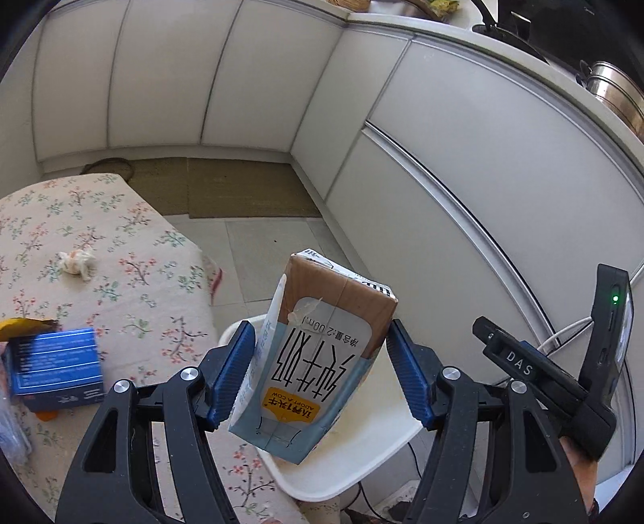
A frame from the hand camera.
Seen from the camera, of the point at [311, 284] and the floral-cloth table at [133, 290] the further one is the floral-cloth table at [133, 290].
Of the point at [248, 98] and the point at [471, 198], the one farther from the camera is the point at [248, 98].
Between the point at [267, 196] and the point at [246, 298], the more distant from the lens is the point at [267, 196].
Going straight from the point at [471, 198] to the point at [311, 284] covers 0.455 m.
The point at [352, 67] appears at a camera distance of 0.638 m.
